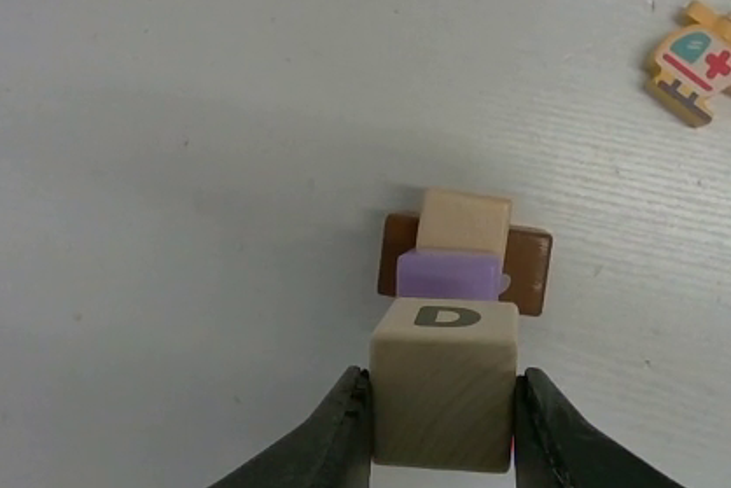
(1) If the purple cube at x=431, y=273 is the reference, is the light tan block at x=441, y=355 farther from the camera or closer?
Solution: closer
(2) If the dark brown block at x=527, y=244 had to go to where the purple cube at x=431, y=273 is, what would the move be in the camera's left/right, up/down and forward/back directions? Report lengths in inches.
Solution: 1.3 inches to the left, then 0.4 inches down, then 1.3 inches back
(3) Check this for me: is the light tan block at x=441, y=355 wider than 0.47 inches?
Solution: yes
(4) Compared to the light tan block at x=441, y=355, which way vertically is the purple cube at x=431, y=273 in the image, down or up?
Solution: up
